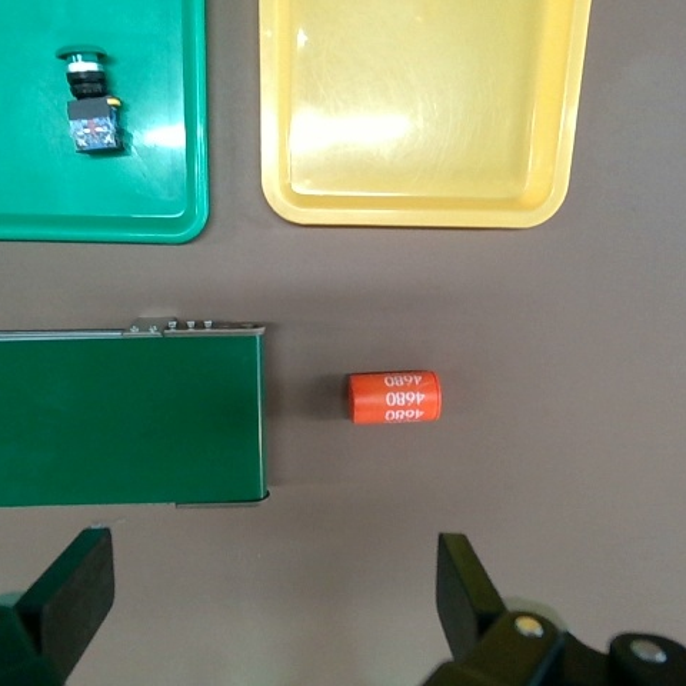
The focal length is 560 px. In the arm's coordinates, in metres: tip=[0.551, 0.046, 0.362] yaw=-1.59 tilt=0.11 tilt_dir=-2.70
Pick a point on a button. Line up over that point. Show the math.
Button: at (90, 117)
Where the gripper would land: (282, 326)
Error right in the image ≈ -0.149 m
Error up in the image ≈ 0.180 m
Image right, in the arm's axes = (cos(yaw), sin(yaw)) = (cos(-1.59), sin(-1.59)) = (-0.019, -1.000)
Image up, in the arm's axes = (-sin(yaw), cos(yaw)) = (1.000, -0.019)
Move = error right × image right + error up × image up = -0.149 × (-0.019, -1.000) + 0.180 × (1.000, -0.019) = (0.183, 0.146) m
Target = tip + move = (0.551, 0.046) + (0.183, 0.146) = (0.734, 0.192) m
Distance to move = √(0.183² + 0.146²) = 0.234 m
Lined up before the move (within 0.02 m)? 0.234 ≥ 0.02, so no
